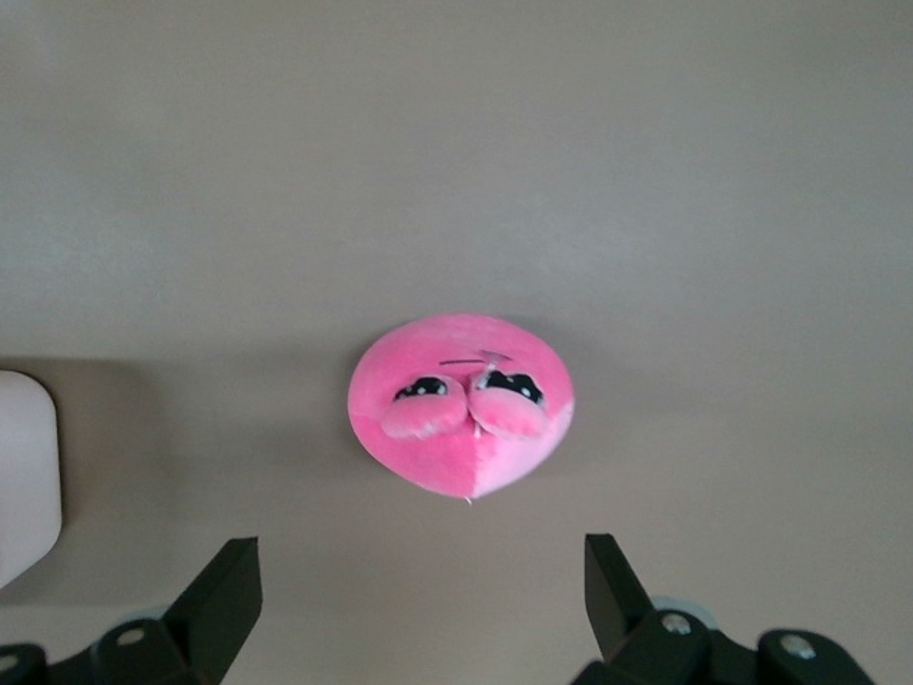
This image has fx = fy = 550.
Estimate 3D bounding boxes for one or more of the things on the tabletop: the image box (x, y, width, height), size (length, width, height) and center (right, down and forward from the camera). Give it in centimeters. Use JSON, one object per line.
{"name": "pink plush toy", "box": [348, 314, 225, 184], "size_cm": [17.4, 13.7, 19.2], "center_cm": [0.3, 4.6, 44.7]}

